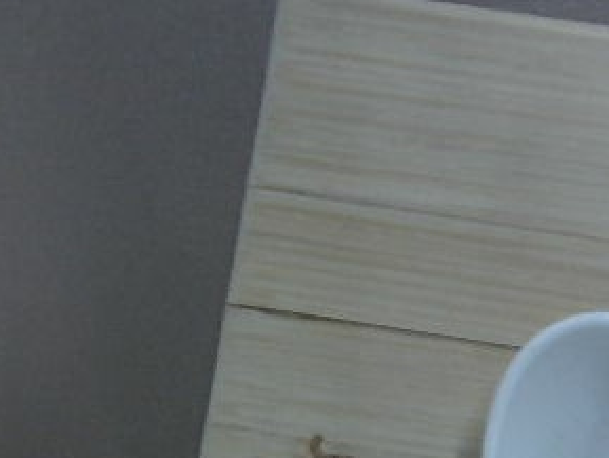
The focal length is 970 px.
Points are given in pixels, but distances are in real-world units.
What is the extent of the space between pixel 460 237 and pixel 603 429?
0.044 m

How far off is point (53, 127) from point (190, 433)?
2.69 inches

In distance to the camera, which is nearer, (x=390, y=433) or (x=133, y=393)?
(x=390, y=433)

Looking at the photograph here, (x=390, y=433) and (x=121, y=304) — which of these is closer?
(x=390, y=433)

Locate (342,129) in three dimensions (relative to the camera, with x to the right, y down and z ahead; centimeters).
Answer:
(0.7, -1.8, 18.7)

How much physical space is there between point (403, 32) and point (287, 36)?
22 mm

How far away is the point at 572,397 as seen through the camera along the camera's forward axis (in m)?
0.158

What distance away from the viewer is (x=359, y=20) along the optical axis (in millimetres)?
191

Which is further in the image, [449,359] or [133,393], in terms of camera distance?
[133,393]

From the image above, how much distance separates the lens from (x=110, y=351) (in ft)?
0.653

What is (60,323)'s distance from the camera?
202 mm

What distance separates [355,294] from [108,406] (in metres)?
0.056

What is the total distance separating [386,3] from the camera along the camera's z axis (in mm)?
191

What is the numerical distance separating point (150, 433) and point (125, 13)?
0.086 metres

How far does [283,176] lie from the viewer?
0.613 ft

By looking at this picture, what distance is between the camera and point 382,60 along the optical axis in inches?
7.42

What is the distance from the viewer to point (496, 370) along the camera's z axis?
17.4 centimetres

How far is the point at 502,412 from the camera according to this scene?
0.157 metres

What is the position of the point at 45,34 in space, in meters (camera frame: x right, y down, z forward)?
(-0.052, -0.039, 0.213)

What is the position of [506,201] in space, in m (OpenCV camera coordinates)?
(0.038, -0.005, 0.180)

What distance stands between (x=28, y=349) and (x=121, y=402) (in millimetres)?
22
